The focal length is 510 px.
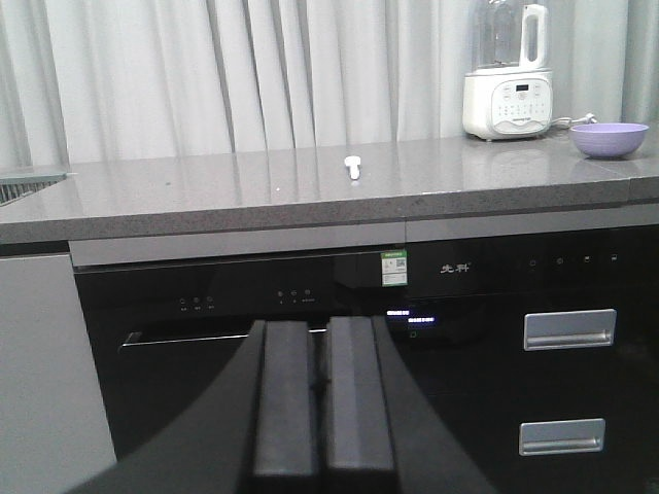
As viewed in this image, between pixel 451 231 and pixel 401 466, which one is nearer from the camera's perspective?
pixel 401 466

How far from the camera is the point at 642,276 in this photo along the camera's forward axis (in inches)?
35.62

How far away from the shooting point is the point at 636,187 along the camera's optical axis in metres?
0.844

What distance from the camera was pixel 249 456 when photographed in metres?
0.070

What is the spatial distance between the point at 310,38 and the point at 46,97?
773 millimetres

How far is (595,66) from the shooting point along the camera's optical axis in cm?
139.8

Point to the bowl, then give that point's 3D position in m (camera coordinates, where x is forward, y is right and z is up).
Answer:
(610, 139), at (0.948, 0.543, 0.165)

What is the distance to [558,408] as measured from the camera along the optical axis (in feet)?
3.239

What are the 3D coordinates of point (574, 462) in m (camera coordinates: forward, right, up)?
(1.024, 0.514, -0.470)

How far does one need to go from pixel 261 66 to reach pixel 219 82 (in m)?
0.134

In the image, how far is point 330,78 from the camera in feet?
4.619

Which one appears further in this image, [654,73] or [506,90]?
[654,73]

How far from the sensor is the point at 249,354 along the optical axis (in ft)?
0.320

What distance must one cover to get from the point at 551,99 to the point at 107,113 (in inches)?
47.07

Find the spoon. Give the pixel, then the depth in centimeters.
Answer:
(352, 166), 105.2 centimeters

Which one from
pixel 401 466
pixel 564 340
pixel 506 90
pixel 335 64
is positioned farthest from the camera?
pixel 335 64

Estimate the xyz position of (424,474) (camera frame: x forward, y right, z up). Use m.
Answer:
(0.067, 0.014, -0.033)

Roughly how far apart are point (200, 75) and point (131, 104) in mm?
219

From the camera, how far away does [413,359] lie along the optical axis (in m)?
0.952
